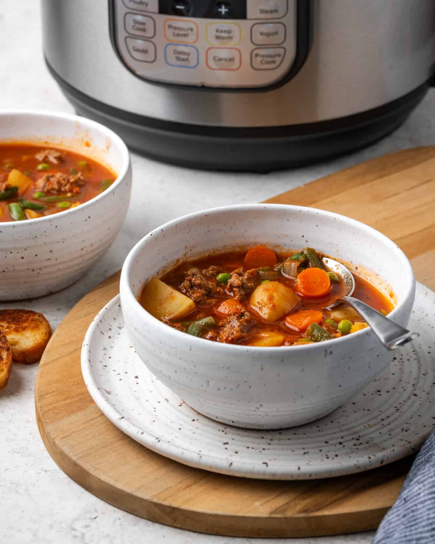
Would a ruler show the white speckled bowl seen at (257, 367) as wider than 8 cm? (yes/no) yes
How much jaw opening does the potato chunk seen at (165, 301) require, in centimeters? 1.9 cm
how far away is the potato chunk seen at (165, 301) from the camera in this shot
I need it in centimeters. 67.8 cm
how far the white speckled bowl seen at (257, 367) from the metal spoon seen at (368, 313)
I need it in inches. 2.5 in
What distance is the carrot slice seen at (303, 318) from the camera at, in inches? 26.2 in
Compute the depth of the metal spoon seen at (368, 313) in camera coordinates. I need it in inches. 23.9 in
